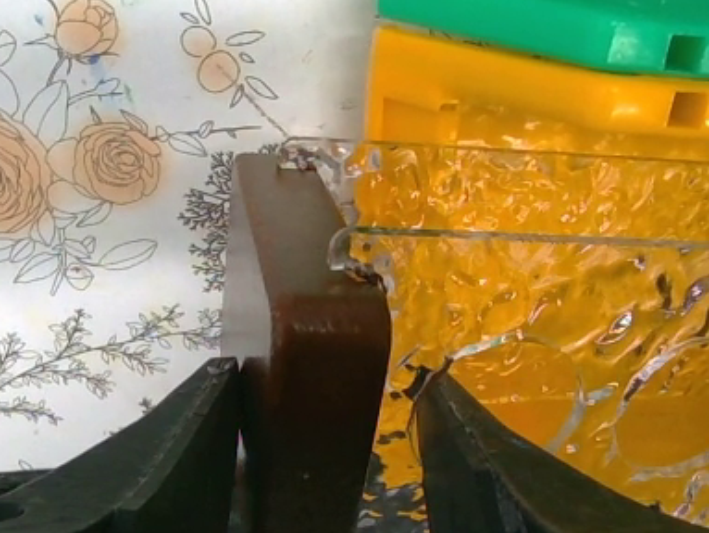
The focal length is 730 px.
If I'm looking through this camera, how far away is the tray at pixel (628,345), in m? Leave out the unit. 0.138
Determine whether the point at (700,509) or the point at (215,237) is closer to the camera. point at (700,509)
If I'm looking through this camera, how far away is the point at (43,123), in m? Leave out the unit. 0.217
Determine whether the point at (622,341) is positioned farther from the camera than the point at (32,324). (Y/N) N.
The point at (659,348) is less than 0.27 meters from camera, true? (Y/N) Y.
need distance the tray at pixel (628,345) to the point at (576,171)
Use m. Leave out the unit. 0.065
Give the depth of the point at (576,171) relative to the camera. Use m. Leave out the unit. 0.189
